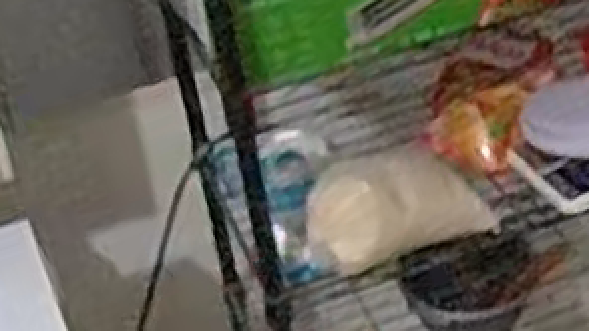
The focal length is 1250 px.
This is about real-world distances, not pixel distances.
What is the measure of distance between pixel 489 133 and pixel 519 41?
107 millimetres

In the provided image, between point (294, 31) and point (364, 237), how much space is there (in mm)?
209

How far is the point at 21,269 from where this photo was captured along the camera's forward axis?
109.5 centimetres

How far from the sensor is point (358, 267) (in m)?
1.120

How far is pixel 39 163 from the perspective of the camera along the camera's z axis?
1448 millimetres

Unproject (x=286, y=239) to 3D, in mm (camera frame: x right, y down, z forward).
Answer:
(-7, 68, 1149)

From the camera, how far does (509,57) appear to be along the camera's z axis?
1.309 m

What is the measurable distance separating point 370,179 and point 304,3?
0.191 meters

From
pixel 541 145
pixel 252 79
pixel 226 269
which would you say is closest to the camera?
pixel 252 79

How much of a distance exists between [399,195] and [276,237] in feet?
0.393

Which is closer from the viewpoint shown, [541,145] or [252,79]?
[252,79]

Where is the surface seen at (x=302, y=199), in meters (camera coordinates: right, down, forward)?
(0.008, 0.032, 1.159)

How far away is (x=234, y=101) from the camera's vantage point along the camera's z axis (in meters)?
1.068

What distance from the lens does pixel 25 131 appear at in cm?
143.2

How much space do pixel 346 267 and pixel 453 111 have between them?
259mm

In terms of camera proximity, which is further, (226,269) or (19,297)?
(226,269)

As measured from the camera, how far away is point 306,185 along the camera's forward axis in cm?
116.5

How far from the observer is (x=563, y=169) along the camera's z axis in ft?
3.941

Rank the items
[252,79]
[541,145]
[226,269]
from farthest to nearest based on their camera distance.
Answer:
[226,269] → [541,145] → [252,79]

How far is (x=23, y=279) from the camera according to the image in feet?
3.562

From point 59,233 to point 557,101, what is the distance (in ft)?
2.030

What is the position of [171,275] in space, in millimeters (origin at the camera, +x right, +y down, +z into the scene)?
(-145, 131, 1500)
